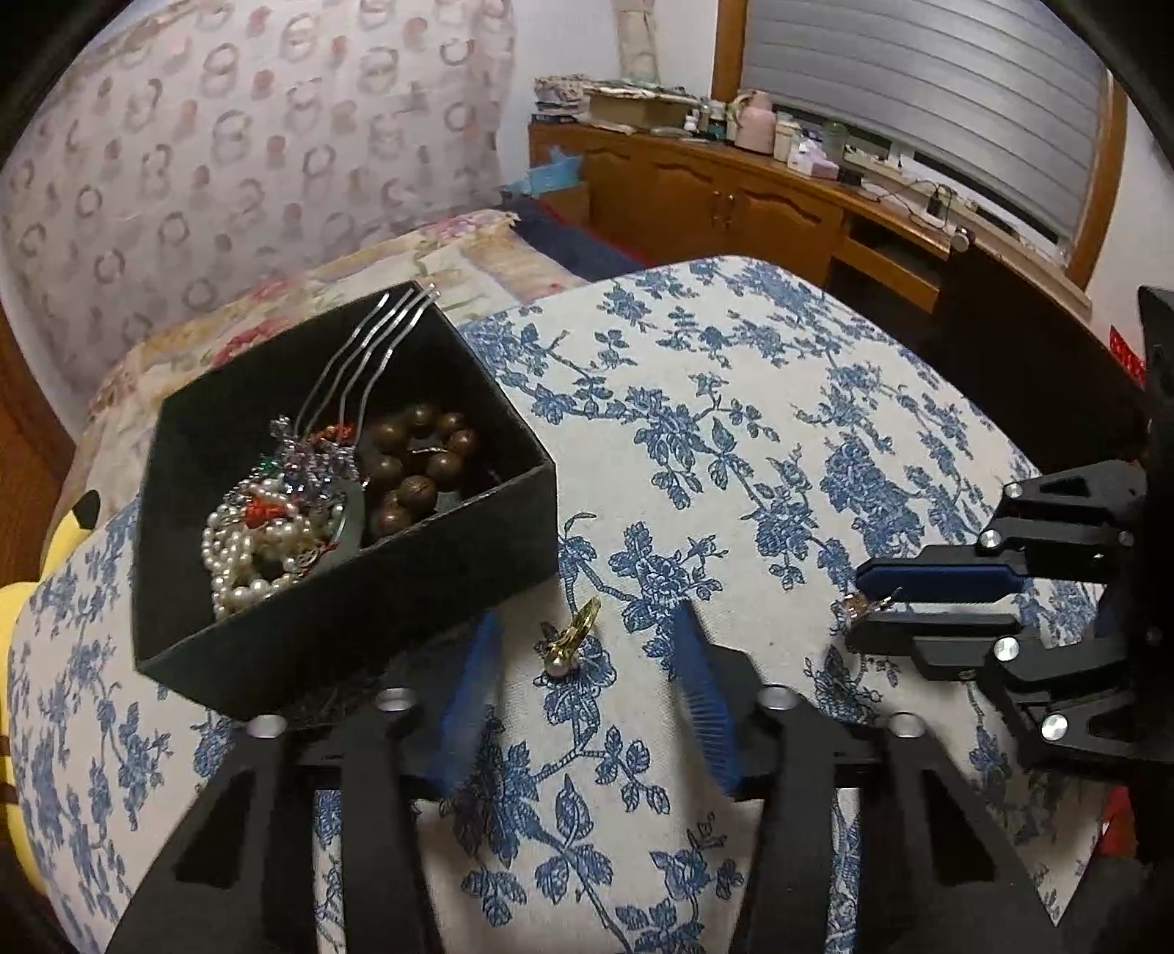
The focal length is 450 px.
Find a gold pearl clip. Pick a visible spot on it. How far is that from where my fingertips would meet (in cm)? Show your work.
Where the fingertips would meet: at (585, 617), depth ≈ 13.1 cm
Gold pearl clip: at (560, 657), depth ≈ 12.9 cm
Forward = object depth − fingertip depth = 12.9 − 13.1 = -0.2 cm
Right of the fingertips ≈ -0.8 cm
Down from the fingertips ≈ 1.2 cm
Distance = √(forward² + right² + down²) = √((-0.2)² + (-0.8)² + 1.2²) = 1.5 cm
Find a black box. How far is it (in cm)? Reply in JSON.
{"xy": [356, 610], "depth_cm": 10.1}
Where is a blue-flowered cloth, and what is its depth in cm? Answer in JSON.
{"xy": [739, 439], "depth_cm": 19.5}
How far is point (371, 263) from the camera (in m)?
0.959
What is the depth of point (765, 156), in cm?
110.7
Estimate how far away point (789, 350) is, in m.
0.244
